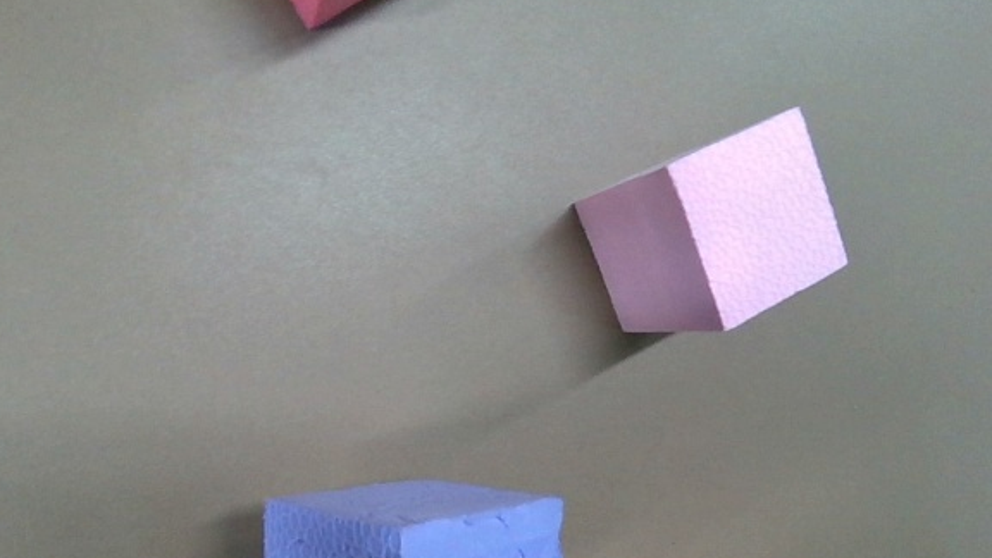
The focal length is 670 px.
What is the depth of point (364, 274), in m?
0.25
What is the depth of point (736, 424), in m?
0.30
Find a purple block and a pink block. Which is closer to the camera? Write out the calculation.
Purple block: pixel (409, 531), depth ≈ 15.4 cm
Pink block: pixel (703, 241), depth ≈ 21.7 cm
Comparison: 15.4 < 21.7
Answer: purple block
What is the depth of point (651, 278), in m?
0.25
